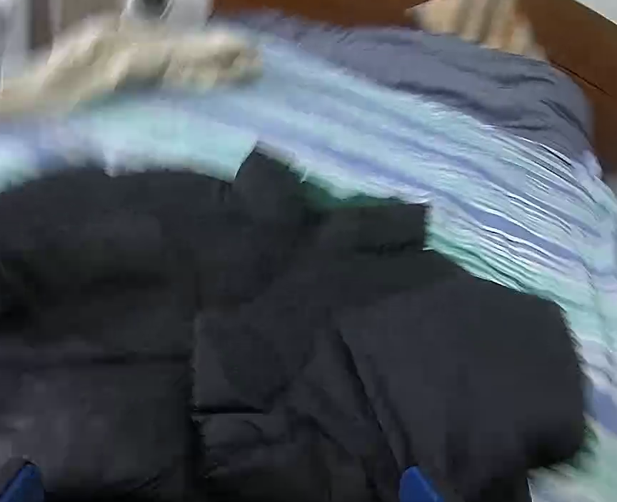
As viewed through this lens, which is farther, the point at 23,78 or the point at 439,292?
the point at 23,78

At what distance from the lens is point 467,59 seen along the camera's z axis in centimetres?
132.5

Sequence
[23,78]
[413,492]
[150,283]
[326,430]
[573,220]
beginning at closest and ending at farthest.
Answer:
[413,492] → [326,430] → [150,283] → [23,78] → [573,220]

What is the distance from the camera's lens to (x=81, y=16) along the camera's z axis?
1.818 meters

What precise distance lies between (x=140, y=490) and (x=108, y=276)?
0.163 m

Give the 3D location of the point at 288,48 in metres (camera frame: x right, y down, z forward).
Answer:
(-0.038, -0.691, 1.389)

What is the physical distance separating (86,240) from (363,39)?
58.60 inches

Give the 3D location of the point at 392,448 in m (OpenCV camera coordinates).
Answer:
(0.045, 0.095, 0.199)

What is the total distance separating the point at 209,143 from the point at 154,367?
45.3 centimetres

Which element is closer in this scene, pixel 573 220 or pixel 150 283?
pixel 150 283

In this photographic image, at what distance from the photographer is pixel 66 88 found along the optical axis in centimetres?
64.8

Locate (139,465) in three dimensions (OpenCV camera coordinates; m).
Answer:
(-0.070, 0.090, 0.159)

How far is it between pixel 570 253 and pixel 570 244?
4.8 centimetres

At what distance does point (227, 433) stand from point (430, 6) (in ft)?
5.545

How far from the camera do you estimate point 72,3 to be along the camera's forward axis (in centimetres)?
173.2

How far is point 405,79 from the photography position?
1.312m

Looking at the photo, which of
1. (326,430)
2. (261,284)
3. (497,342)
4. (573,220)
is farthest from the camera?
(573,220)

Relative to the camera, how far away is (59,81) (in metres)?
0.667

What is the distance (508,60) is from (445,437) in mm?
1491

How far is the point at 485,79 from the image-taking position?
128.7cm

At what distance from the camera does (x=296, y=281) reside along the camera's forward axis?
0.371m

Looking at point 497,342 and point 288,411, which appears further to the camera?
point 497,342

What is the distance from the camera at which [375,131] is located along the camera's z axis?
853 mm
